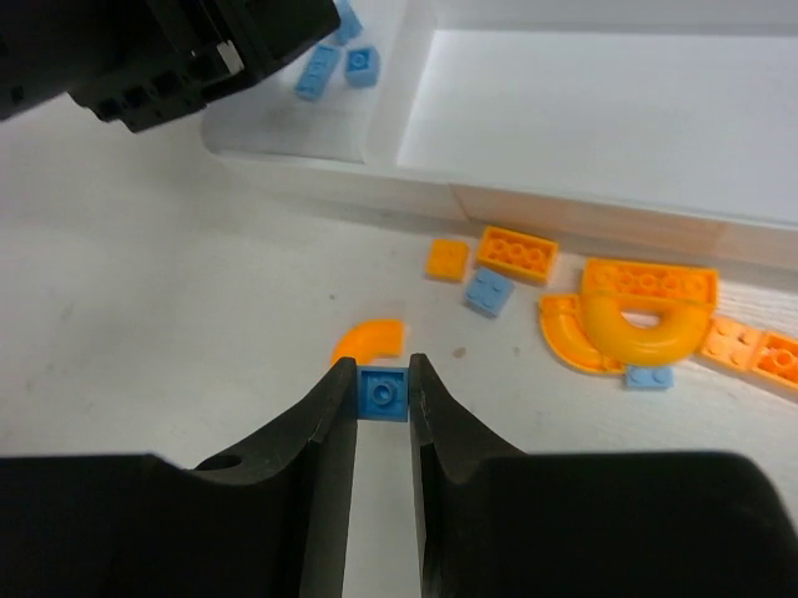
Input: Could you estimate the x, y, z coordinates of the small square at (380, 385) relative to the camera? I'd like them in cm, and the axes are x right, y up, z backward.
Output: (-0.6, -2.3, -13.6)
